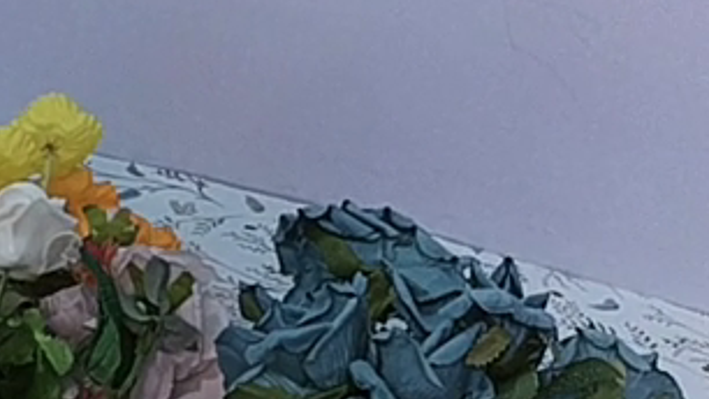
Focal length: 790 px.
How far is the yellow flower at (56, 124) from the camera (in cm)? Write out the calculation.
Actual span ≈ 5.3 cm
Endpoints: (39, 101), (85, 162)
Apparent span = sqrt((85 - 39)^2 + (162 - 101)^2) = 76 px
Distance = focal length * actual span / apparent span = 790 * 5.3 / 76 = 55.1 cm
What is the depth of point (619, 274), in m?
0.54
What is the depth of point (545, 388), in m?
0.31
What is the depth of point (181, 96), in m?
0.60
